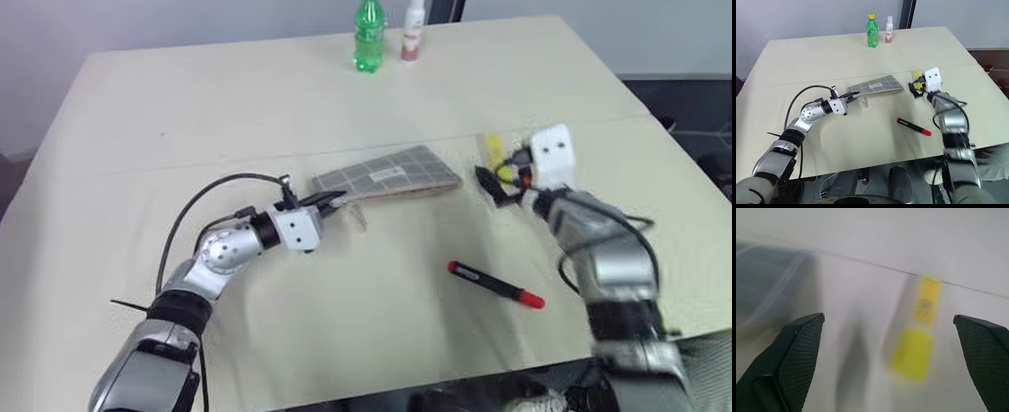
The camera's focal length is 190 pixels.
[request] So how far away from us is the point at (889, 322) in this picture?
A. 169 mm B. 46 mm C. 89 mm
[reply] A
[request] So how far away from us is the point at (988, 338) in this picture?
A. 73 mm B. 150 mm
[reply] A
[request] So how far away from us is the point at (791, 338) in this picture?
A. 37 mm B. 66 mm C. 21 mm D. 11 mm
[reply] B
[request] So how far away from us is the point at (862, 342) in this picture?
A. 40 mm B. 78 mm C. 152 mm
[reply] C
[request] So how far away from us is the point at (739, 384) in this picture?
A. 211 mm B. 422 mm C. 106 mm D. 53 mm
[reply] D
